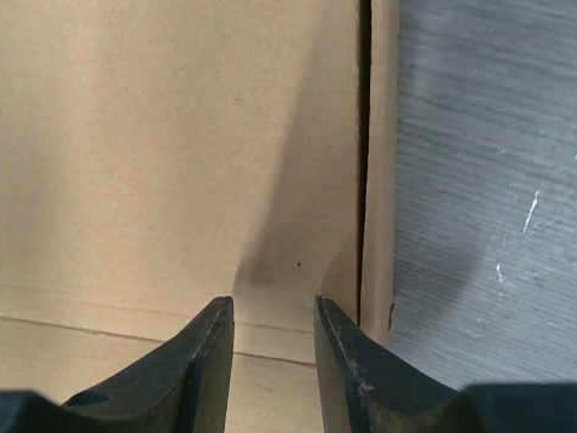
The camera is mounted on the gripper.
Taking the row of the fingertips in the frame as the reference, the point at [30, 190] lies above it.
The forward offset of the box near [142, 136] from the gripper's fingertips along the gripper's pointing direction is 2 inches.
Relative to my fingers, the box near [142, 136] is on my left.
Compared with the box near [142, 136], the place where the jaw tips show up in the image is lower.
